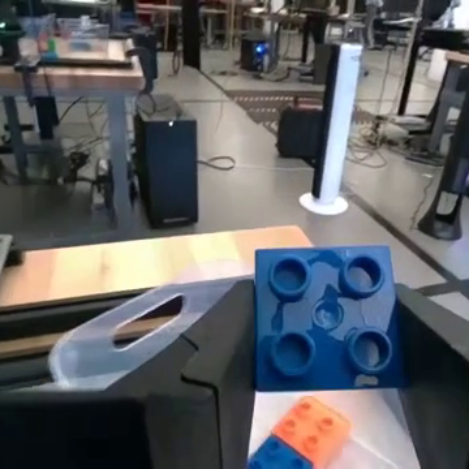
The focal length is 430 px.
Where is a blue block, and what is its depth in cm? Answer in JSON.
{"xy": [325, 293], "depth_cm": 9.3}
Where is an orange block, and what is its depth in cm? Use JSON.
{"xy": [314, 429], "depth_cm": 24.9}
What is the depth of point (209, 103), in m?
4.203
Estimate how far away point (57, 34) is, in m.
1.863
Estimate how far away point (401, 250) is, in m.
2.042
